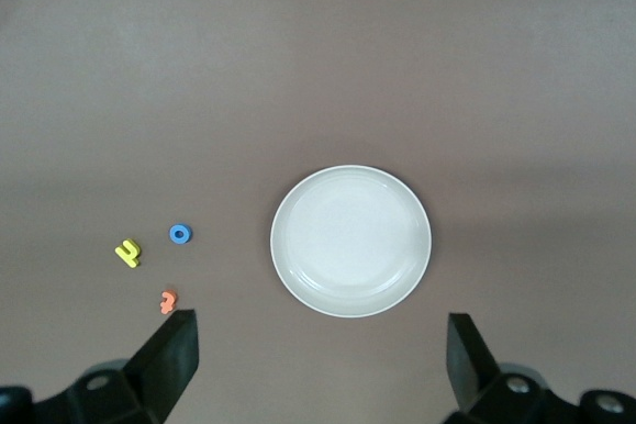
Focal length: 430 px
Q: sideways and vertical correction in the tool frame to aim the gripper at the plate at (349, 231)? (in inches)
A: 0.3 inches right; 2.6 inches down
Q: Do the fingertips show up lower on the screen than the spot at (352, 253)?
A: yes
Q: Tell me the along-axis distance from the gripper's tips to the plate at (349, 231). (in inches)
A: 14.7 inches
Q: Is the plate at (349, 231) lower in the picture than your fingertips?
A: no
